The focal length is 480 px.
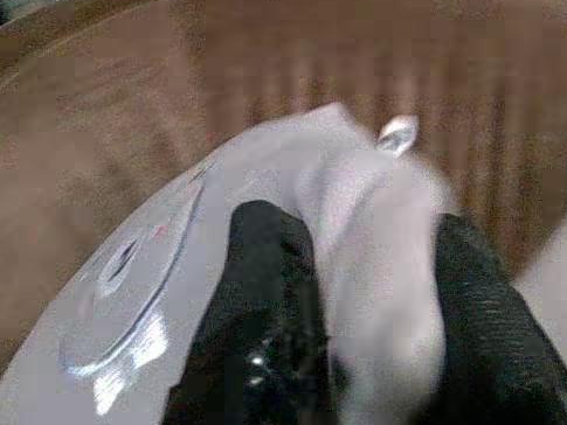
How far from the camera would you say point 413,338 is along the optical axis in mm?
60

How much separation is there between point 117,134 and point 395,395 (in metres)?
0.380

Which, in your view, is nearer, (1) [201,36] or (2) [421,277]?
(2) [421,277]

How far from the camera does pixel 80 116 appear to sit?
384 mm

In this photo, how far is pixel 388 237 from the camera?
7.0 cm

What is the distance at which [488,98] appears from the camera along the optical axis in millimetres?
416

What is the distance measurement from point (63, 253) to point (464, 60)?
378 millimetres

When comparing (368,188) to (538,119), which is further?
(538,119)

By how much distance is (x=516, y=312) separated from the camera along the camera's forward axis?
60 mm

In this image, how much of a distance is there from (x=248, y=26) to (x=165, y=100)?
3.88 inches

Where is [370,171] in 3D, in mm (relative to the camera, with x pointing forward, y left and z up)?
(87, -16, 8)

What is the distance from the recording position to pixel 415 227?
2.72 inches

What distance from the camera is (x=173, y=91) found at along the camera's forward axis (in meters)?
0.412

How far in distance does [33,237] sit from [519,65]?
0.427m

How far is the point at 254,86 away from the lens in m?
0.423

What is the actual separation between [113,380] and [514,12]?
43.7cm

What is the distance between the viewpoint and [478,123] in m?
0.421

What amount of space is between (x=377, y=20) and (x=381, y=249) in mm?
398

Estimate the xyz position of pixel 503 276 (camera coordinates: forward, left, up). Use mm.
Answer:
(65, -30, -9)

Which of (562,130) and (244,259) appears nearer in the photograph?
(244,259)

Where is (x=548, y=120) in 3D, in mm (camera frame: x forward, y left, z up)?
(402, -236, 81)
